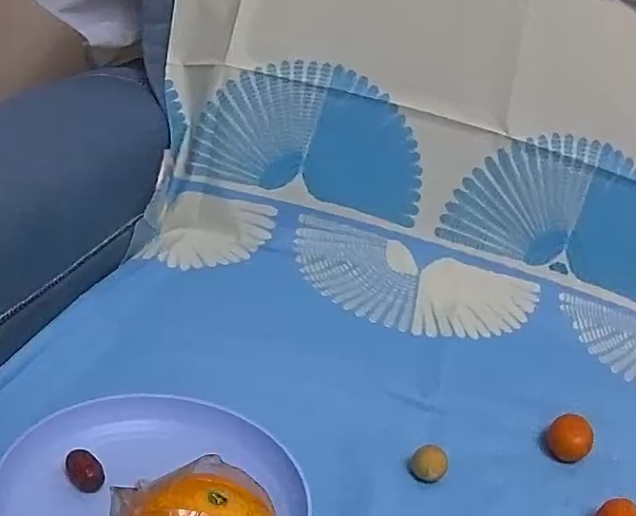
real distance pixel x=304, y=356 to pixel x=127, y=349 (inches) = 6.1
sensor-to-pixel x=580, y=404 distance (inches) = 23.6
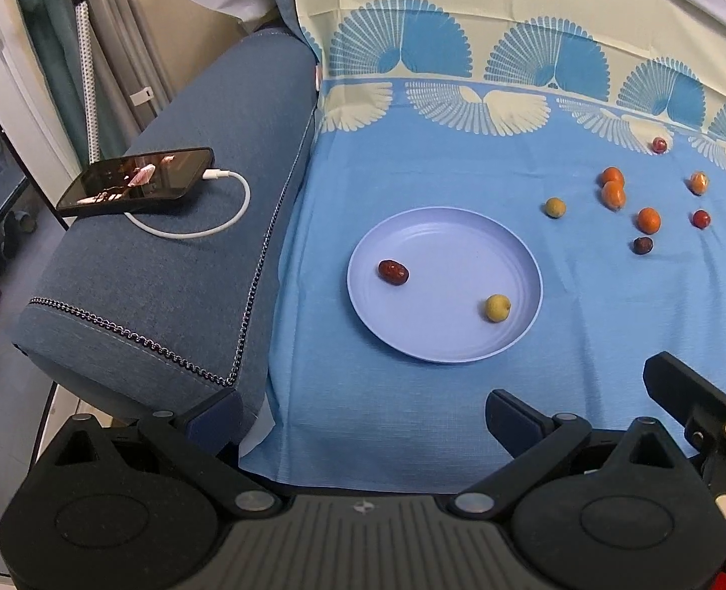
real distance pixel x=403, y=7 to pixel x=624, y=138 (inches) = 18.7
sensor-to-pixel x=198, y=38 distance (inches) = 29.4
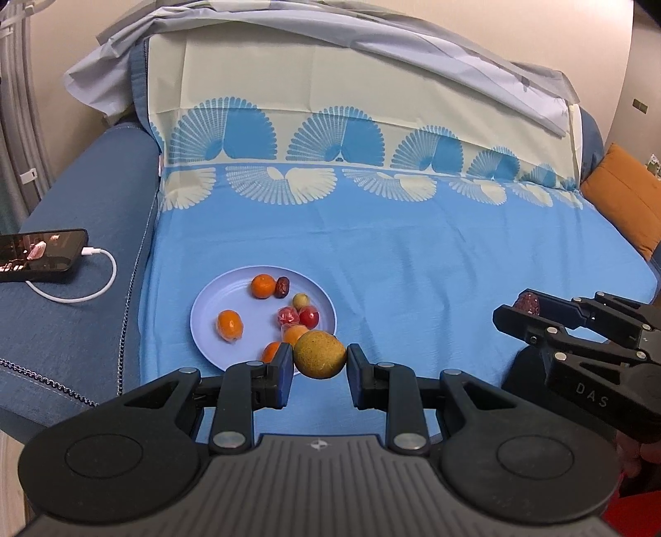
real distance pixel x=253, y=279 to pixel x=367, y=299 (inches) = 7.2
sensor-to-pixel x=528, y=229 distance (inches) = 29.0
